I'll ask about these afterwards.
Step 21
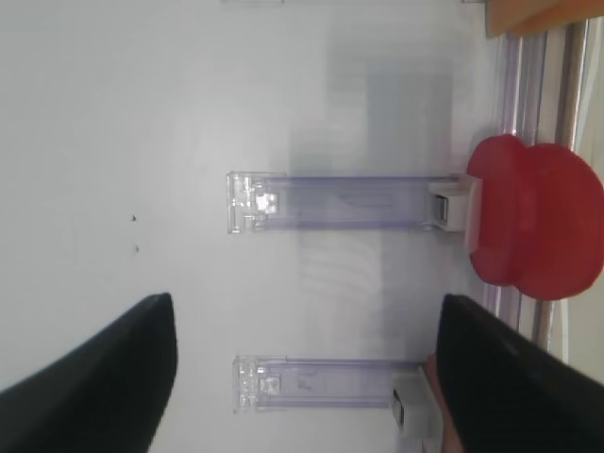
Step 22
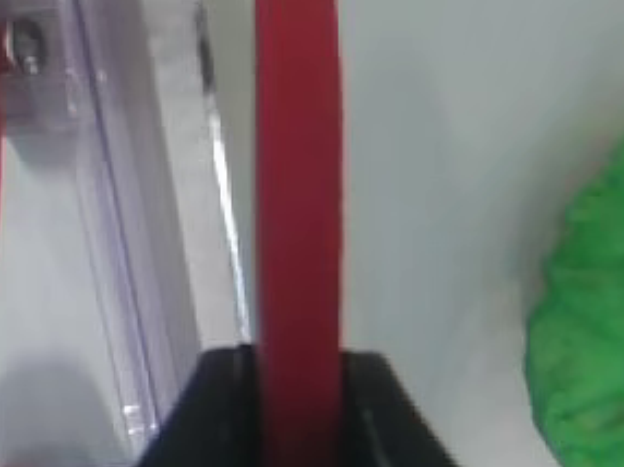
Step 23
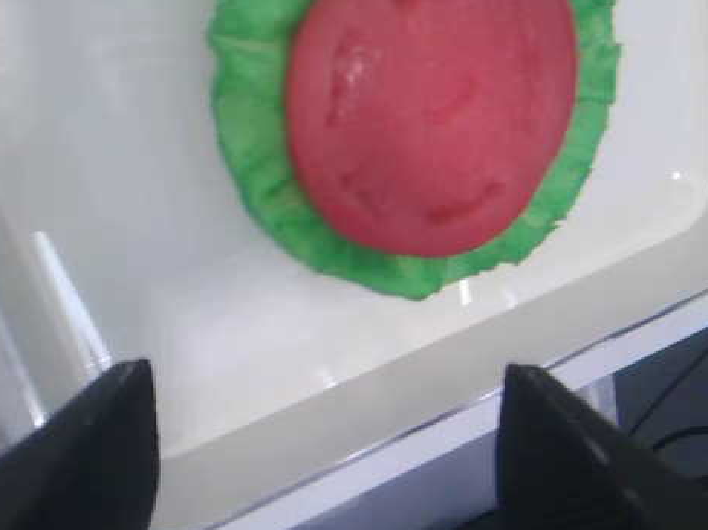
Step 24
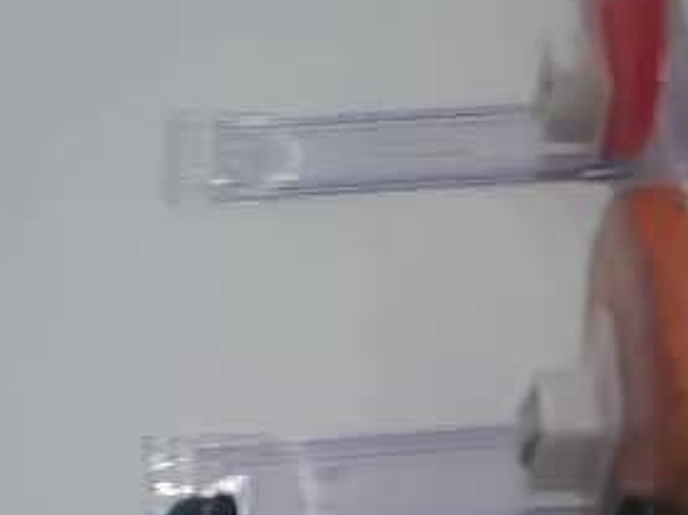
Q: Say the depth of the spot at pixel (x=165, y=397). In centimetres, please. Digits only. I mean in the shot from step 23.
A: 21.2
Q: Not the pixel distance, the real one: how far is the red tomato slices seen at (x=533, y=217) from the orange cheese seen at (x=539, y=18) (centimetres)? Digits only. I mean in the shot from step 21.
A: 10.4
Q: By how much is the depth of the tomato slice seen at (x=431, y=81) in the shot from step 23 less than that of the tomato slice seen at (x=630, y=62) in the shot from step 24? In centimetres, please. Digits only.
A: 17.2
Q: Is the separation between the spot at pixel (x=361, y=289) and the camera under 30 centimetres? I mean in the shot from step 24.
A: No
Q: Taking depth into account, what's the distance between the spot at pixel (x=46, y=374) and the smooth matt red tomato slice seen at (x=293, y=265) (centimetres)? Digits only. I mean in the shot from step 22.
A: 18.0
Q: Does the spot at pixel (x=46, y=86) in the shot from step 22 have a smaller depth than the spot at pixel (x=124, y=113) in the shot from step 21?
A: Yes
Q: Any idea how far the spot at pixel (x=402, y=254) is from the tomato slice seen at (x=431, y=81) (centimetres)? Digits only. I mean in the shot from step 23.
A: 4.4
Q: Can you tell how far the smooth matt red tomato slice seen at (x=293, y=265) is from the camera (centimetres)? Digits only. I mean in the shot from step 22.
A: 9.6
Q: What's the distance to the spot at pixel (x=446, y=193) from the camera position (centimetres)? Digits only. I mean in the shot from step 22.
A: 24.6
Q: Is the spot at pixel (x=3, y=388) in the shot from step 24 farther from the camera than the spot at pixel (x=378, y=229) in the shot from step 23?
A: Yes
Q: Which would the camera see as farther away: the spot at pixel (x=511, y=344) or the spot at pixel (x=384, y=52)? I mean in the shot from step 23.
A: spot at pixel (x=511, y=344)
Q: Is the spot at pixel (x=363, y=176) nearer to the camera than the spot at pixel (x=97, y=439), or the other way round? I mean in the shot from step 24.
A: spot at pixel (x=97, y=439)
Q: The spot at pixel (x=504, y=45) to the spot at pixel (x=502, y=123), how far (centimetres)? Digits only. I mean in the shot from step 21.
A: 4.5
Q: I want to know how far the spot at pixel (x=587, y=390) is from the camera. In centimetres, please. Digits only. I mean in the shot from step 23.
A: 27.7
